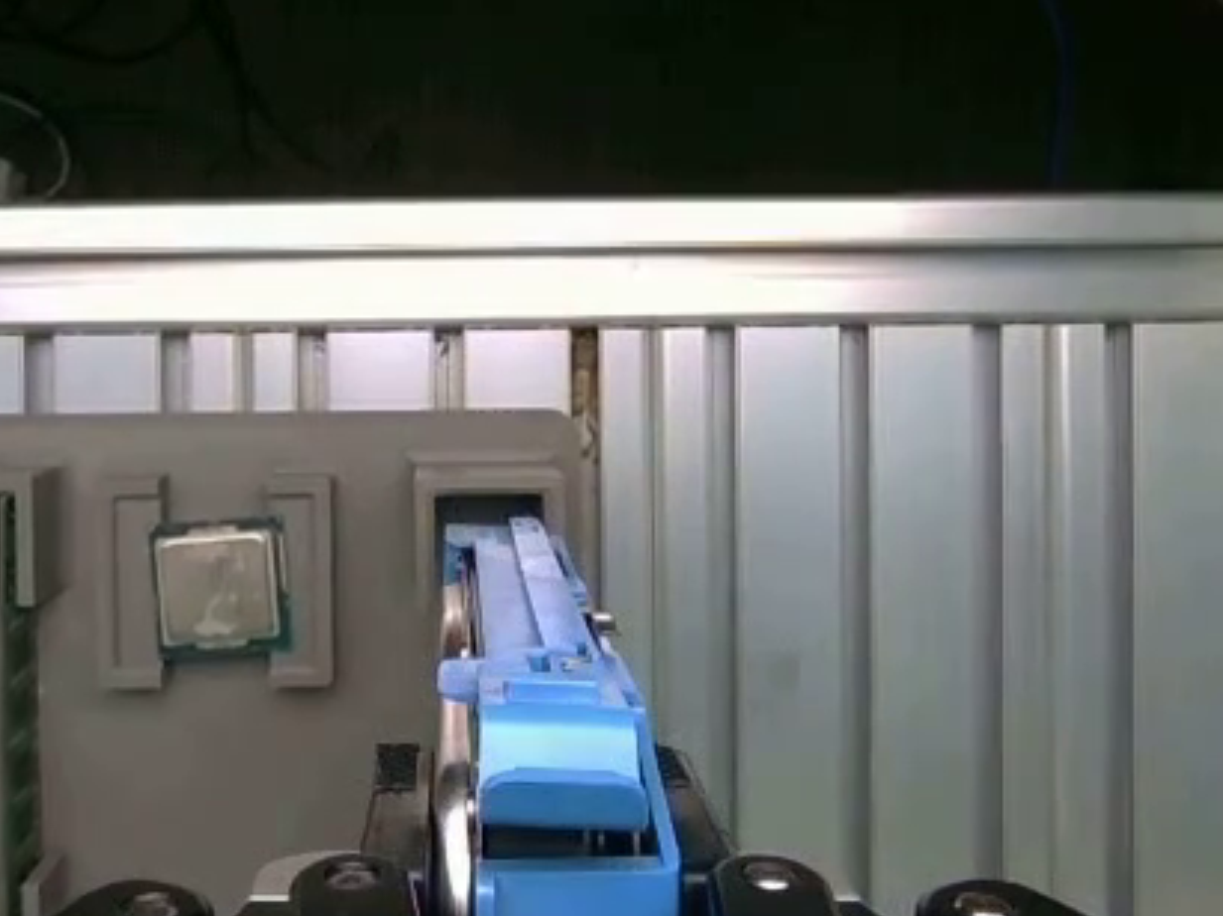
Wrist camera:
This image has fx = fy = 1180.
Operator: Teleop here, how wide is the processor chip at column 218, row 569 so I can set the jaws? I need it in meters. No need to be exact. Digits only.
Robot: 0.03
